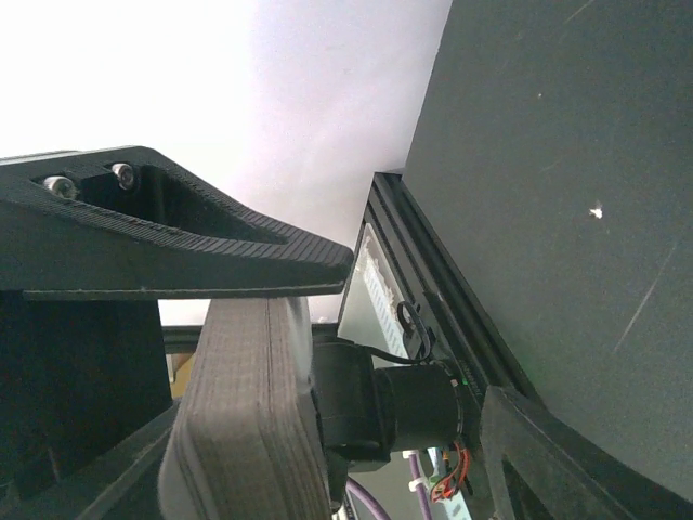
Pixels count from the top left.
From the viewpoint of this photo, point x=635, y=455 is 196 mm away.
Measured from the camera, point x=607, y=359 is 211 mm away.
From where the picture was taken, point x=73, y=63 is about 414 mm away.
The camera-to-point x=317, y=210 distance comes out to 578 mm.
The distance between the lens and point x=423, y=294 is 392 mm.
